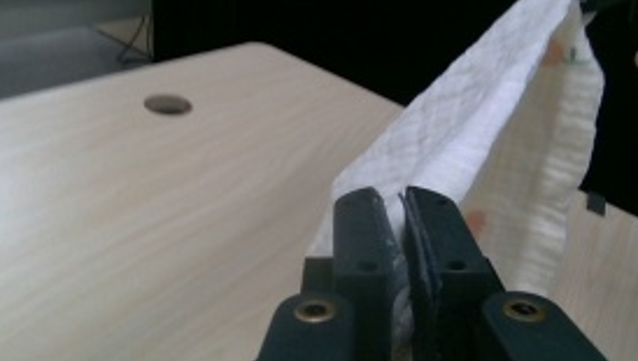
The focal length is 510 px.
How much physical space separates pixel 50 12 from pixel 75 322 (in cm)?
154.2

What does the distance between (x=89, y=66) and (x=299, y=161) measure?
5.904 feet

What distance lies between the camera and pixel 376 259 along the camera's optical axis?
82 millimetres

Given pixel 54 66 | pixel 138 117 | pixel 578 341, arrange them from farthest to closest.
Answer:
pixel 54 66 > pixel 138 117 > pixel 578 341

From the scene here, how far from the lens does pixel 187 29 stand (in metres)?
1.483

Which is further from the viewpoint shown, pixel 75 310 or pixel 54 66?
pixel 54 66

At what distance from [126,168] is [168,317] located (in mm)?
168

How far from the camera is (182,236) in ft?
1.258

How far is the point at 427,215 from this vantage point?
96 millimetres

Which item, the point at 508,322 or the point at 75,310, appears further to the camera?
the point at 75,310

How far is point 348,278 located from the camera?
7.8 centimetres

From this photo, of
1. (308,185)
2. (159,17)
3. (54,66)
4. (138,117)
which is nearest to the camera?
(308,185)

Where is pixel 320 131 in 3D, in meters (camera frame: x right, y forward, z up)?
(0.002, 0.567, 0.054)

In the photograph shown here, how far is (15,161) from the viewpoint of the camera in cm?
41.7

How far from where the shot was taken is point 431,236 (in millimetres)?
88

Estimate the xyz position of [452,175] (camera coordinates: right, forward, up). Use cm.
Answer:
(3.7, 13.8, 0.1)

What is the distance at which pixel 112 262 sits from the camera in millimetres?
348

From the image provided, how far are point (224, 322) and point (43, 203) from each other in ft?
0.564

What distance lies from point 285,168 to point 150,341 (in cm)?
22.6

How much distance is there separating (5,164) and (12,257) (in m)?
0.111

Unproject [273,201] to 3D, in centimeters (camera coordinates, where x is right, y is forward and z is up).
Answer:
(-3.9, 44.3, -1.9)

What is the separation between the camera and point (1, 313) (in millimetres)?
299

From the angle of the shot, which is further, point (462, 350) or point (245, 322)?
point (245, 322)
